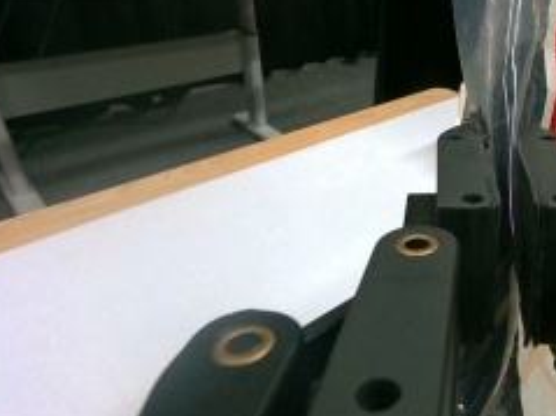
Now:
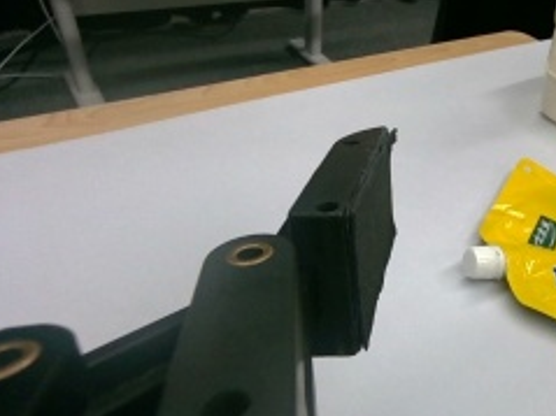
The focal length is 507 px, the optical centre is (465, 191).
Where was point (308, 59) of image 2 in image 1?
[255, 132]
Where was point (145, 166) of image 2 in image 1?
[54, 280]
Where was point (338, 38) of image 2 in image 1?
[284, 107]
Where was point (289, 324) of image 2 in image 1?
on the gripper
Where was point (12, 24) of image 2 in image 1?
out of view
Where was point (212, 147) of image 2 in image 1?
[126, 250]
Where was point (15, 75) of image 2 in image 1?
out of view
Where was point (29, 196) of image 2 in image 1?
out of view
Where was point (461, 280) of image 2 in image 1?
hidden
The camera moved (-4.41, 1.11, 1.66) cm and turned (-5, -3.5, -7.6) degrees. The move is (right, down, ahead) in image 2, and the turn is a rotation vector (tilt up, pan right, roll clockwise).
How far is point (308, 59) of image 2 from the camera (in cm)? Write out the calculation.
Same point in image 1: (255, 132)
Lens distortion: small
Without the rotation = (255, 132) rotated by (5, 3.5, 7.6) degrees = (300, 63)
Disparity in x = 300 - 308 = -8 px, too small to triangulate
Estimated depth: about 193.1 cm
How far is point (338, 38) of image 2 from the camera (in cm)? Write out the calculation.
Same point in image 1: (284, 107)
Lens distortion: small
Without the rotation = (284, 107) rotated by (5, 3.5, 7.6) degrees = (330, 42)
Disparity in x = 330 - 338 = -8 px, too small to triangulate
Estimated depth: about 220.1 cm
